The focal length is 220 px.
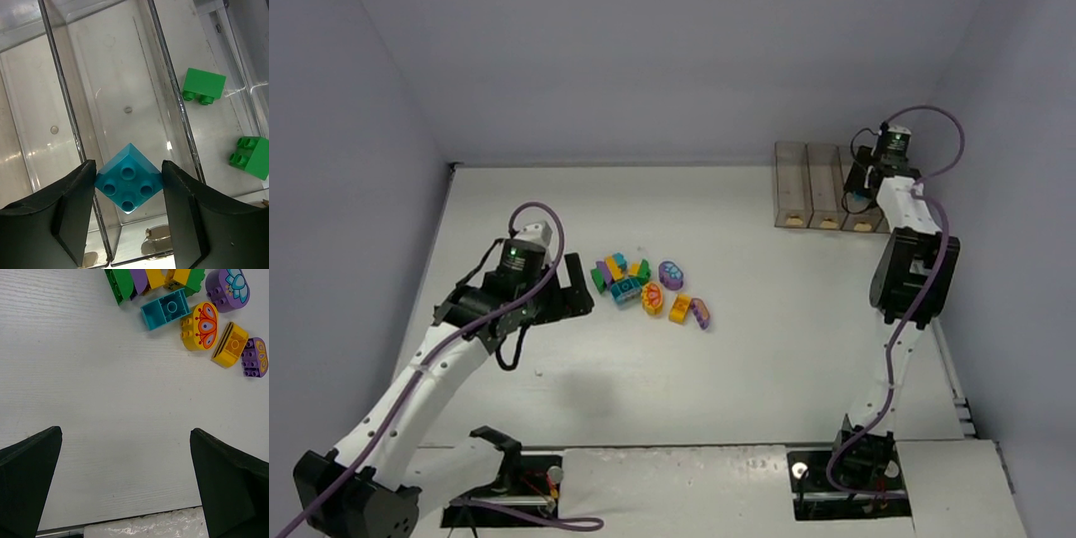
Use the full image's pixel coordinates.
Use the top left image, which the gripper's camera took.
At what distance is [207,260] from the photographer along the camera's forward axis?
68 mm

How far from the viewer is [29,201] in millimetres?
78

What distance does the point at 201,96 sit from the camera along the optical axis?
0.195 m

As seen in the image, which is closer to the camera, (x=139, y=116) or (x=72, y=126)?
(x=72, y=126)

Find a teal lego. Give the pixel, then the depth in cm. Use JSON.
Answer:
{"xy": [129, 182], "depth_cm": 13.7}

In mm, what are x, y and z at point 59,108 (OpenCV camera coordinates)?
(-78, -26, 225)

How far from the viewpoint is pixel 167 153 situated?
220mm

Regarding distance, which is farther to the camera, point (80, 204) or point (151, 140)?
point (151, 140)

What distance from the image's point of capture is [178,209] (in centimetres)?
9.9

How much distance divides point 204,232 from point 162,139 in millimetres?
159

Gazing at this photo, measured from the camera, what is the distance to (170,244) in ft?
0.561

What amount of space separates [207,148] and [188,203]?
0.147 meters

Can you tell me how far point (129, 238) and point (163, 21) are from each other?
0.212 metres

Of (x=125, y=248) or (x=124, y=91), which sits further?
(x=124, y=91)

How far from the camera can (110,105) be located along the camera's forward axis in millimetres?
222

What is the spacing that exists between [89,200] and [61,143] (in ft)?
0.369

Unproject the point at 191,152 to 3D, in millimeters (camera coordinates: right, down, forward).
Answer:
(41, 13, 162)

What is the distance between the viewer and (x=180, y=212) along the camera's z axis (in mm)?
95

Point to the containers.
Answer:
(57, 84)
